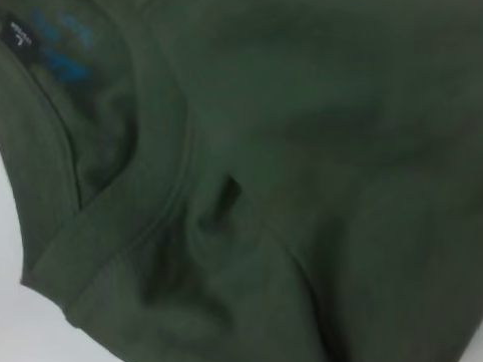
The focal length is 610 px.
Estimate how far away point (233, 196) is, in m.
0.226
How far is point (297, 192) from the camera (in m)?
0.217
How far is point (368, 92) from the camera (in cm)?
21.7
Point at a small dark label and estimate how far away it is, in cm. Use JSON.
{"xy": [19, 38], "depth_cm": 24.6}
